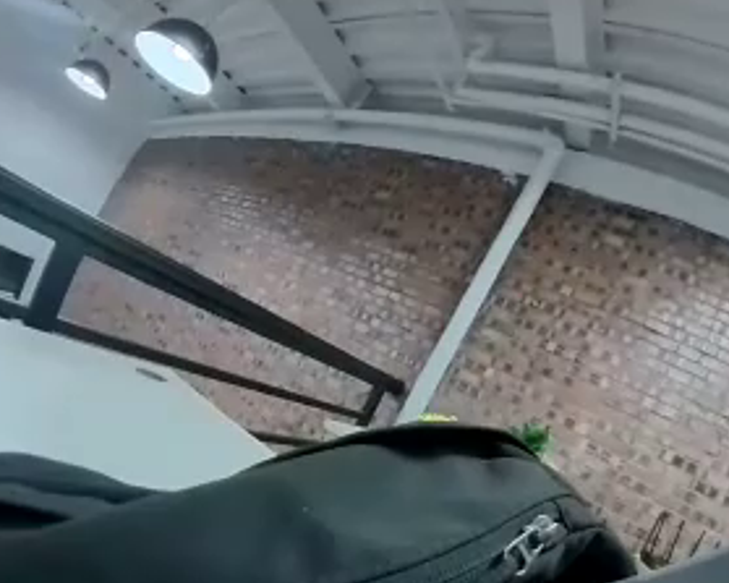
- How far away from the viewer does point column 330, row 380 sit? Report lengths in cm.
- 233.6 centimeters, roughly.
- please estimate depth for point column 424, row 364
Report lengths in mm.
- About 2073 millimeters from the camera.
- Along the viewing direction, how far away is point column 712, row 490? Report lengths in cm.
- Looks like 111.6 centimeters.
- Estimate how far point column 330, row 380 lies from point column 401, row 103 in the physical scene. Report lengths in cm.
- Best guess: 229.2 centimeters.
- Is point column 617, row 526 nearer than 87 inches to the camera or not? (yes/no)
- yes
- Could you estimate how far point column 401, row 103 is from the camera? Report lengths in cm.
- I'd say 327.4 centimeters.
